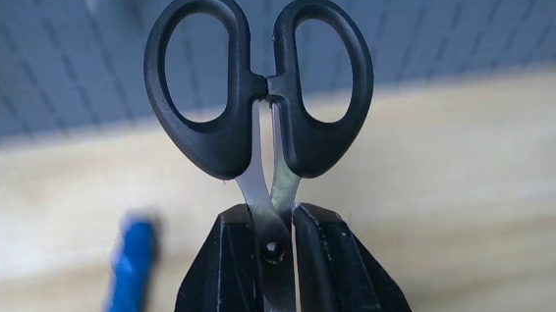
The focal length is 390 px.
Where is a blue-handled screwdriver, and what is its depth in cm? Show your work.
Position in the image: (126, 301)
Endpoints: (107, 303), (143, 310)
Apparent size = sqrt((143 - 107)^2 + (310 - 303)^2) = 37 px
Actual size: about 1.9 cm
Depth = focal length * actual size / apparent size = 390 * 1.9 / 37 = 20.0 cm
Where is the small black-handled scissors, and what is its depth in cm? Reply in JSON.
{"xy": [260, 84], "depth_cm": 9.2}
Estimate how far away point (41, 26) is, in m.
0.213
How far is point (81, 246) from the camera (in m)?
0.235
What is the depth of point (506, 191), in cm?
23.7
